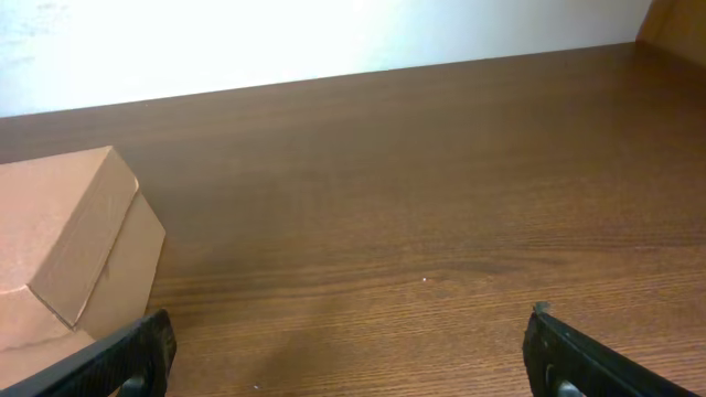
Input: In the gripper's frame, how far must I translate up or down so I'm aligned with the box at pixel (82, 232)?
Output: down by 4.1 cm
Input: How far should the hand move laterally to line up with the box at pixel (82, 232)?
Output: left by 16.8 cm
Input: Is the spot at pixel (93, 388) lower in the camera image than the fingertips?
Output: yes
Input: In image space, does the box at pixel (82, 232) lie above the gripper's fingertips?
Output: yes
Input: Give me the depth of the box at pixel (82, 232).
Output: 22.1 cm
